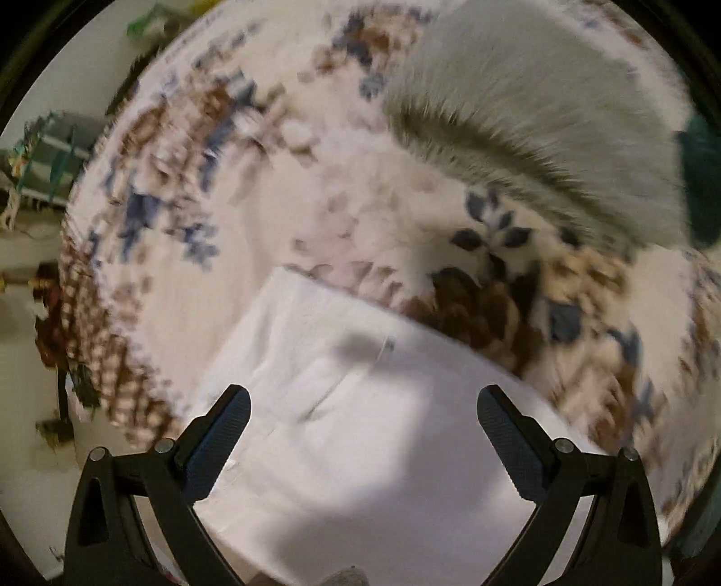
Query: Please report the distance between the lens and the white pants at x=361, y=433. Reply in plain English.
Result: The estimated depth of the white pants at x=361, y=433 from the camera is 189 millimeters.
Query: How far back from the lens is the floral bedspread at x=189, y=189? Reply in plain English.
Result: Looking through the camera, the floral bedspread at x=189, y=189 is about 219 millimeters away.
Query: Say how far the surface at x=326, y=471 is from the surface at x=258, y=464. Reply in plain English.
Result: Measured point to point, the surface at x=326, y=471 and the surface at x=258, y=464 are 62 millimeters apart.
